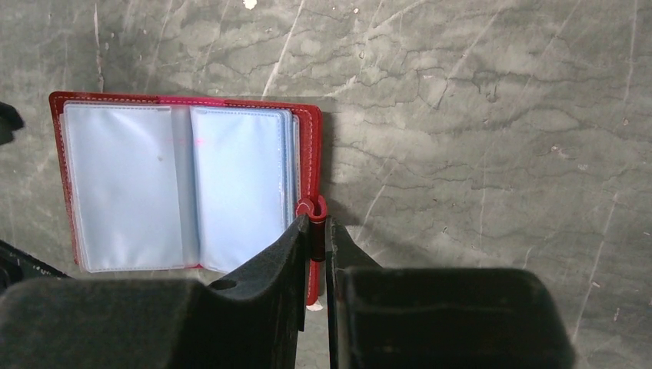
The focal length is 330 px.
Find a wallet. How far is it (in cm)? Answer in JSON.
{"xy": [188, 168], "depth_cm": 17.6}
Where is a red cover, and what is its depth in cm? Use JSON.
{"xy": [311, 205], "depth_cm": 15.7}
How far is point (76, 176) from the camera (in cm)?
17.6
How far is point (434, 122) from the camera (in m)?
0.139
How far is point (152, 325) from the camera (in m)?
0.031
